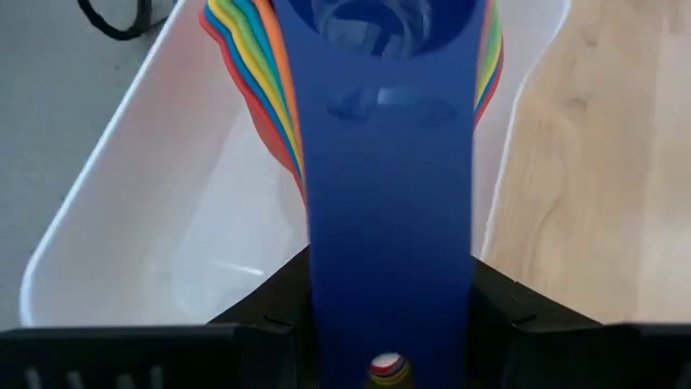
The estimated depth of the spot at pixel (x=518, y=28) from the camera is 240 mm.
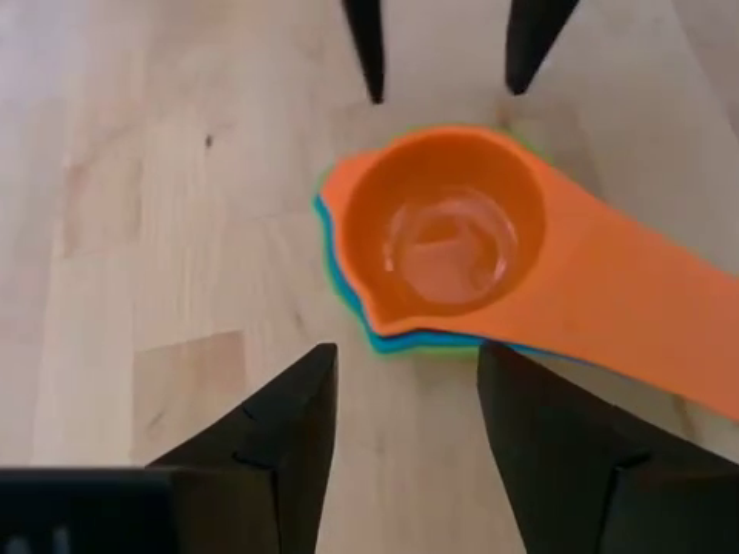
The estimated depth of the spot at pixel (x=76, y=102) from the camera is 261 mm.
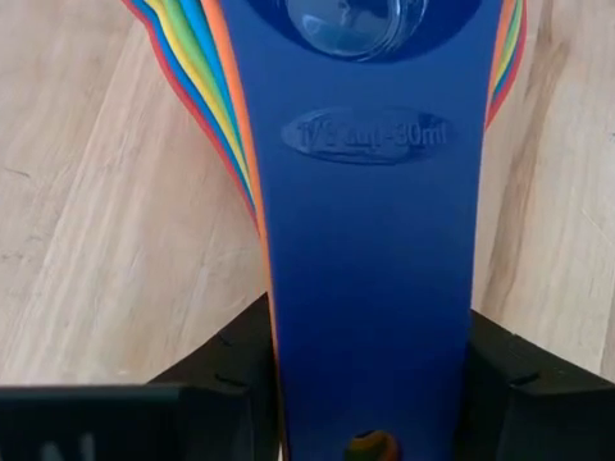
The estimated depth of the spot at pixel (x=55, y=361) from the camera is 124 mm.
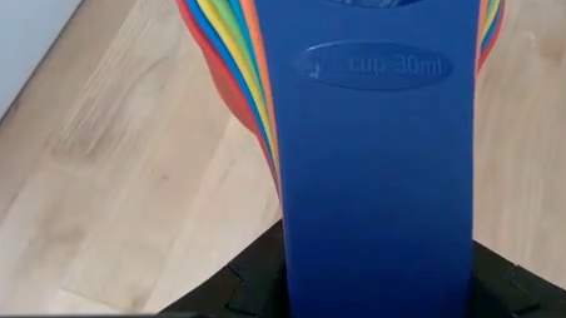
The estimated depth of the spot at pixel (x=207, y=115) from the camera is 249 mm.
